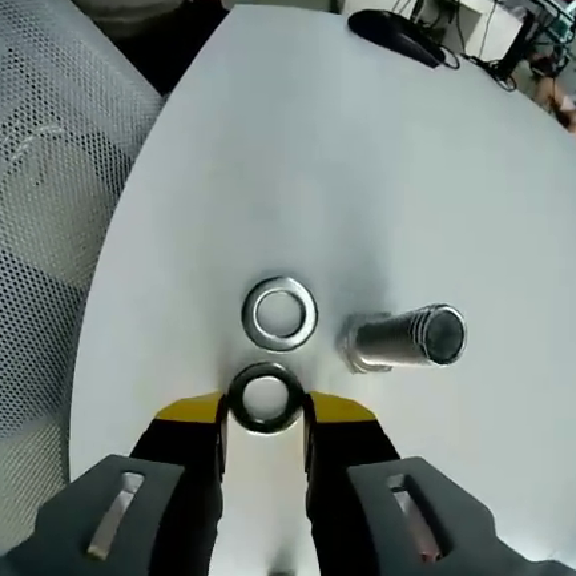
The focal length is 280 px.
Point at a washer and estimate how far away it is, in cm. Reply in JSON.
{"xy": [265, 339], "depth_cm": 13.1}
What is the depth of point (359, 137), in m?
0.164
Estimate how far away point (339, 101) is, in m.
0.174
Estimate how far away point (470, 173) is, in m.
0.158
